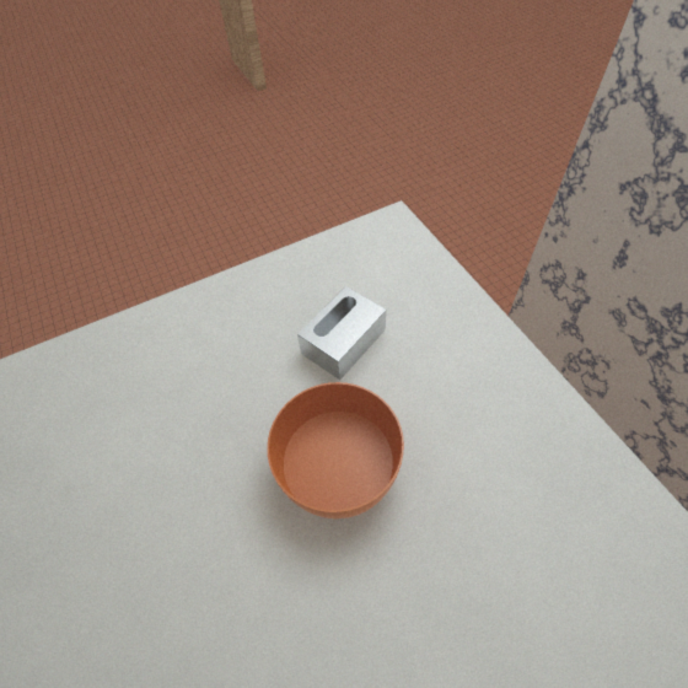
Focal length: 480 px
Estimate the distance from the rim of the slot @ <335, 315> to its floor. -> About 3.1 cm
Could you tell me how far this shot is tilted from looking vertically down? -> About 34°
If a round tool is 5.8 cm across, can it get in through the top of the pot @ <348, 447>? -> Yep
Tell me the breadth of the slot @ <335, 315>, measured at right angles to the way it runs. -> About 1.7 cm
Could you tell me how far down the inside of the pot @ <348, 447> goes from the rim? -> About 4.4 cm
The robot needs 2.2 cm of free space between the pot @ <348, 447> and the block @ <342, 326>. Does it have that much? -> Yep
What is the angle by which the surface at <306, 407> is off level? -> About 81°
